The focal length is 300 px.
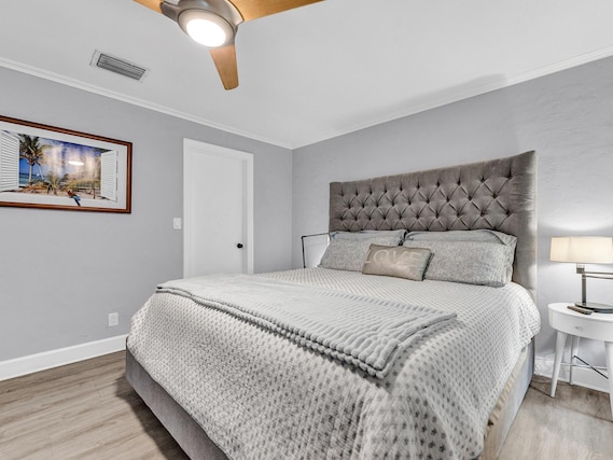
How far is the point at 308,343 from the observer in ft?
2.89

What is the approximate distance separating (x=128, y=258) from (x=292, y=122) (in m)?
2.11

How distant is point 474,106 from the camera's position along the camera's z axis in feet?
8.18

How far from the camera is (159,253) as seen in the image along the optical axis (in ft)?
9.71

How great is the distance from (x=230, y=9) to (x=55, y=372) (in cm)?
273

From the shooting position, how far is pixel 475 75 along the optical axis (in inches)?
89.0

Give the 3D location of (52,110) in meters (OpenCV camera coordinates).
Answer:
(-1.97, -0.93, 2.42)

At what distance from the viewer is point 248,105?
9.47 ft

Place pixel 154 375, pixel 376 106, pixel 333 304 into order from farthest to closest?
pixel 376 106 → pixel 154 375 → pixel 333 304

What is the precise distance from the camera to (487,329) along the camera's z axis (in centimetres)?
114

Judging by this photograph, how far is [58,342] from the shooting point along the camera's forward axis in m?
2.44

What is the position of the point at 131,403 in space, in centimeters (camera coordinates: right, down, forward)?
(-104, 104, 184)

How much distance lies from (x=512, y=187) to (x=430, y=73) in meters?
1.06

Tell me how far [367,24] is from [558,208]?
5.92 feet

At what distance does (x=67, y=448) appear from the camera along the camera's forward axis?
4.84 feet

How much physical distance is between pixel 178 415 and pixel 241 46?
6.93 ft

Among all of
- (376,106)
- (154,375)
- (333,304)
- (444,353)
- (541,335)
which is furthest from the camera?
(376,106)

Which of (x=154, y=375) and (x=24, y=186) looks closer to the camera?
(x=154, y=375)

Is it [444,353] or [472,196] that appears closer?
[444,353]

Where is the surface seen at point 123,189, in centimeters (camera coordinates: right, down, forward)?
(-162, -36, 274)

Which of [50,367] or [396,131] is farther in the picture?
[396,131]

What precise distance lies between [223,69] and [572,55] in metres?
2.33

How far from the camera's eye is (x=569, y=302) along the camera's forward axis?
2006 millimetres
